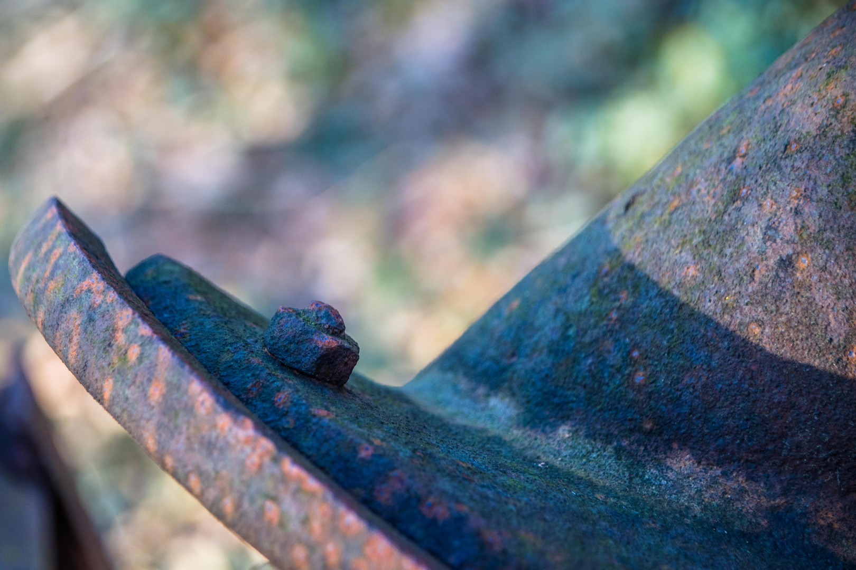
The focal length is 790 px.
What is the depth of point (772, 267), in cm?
17.0
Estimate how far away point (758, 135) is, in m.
0.18
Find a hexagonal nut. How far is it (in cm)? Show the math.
Position in the image: (313, 342)
Edge pixels: (270, 319), (355, 365)
Span in the image = √((355 − 270)² + (365 − 319)²) = 97 px
Actual span ≈ 2.0 cm
Depth = focal length × actual span ÷ span in the image = 790 × 2.0 ÷ 97 = 16.3 cm
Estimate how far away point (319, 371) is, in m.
0.16
